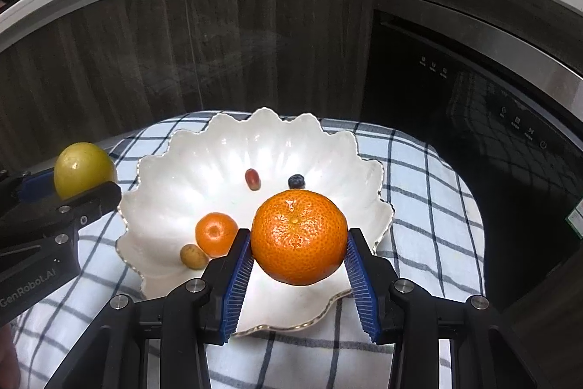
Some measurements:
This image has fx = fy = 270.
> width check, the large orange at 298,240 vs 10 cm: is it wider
no
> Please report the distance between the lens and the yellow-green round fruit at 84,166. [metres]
0.125 m
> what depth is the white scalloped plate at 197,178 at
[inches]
13.1 in
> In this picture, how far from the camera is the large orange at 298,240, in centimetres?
10.1 cm
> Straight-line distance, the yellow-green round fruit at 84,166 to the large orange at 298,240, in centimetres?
13.6 cm
